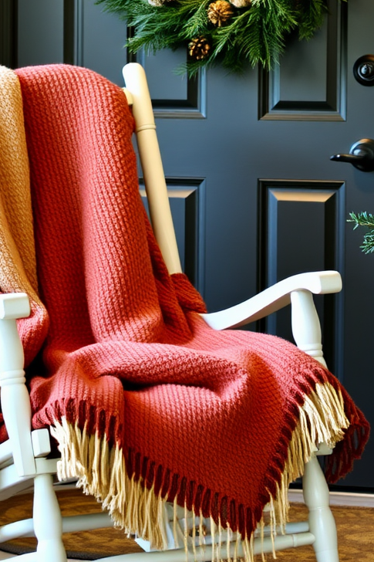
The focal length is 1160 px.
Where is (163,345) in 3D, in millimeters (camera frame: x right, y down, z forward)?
(-42, 112, 2057)

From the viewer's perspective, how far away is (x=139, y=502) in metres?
1.89

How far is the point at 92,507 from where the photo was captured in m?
2.81

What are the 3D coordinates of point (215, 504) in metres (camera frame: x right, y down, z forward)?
(0.05, 0.36, 1.94)

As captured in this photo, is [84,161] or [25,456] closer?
[25,456]

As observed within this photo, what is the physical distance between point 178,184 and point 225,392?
1.05m

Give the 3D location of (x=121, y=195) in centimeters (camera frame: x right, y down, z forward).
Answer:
(-13, -16, 224)

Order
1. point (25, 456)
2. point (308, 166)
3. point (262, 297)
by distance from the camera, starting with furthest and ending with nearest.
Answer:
point (308, 166)
point (262, 297)
point (25, 456)

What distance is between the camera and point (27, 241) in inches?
88.1

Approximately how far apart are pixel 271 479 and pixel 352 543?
0.68 m

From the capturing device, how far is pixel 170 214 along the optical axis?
95.9 inches

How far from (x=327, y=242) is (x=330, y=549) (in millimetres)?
1001

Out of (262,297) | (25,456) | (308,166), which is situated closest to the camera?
(25,456)

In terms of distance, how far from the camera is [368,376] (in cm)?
290

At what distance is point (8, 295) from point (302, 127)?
1.22 meters

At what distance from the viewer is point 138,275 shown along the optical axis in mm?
2226

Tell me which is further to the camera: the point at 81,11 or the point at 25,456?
the point at 81,11

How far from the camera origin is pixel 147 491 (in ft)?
6.20

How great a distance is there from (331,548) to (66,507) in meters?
0.93

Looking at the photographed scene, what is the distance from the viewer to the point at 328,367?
2942 mm

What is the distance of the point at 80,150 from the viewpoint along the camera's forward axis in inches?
90.7

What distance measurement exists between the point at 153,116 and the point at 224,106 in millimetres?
226

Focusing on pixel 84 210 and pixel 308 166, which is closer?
pixel 84 210
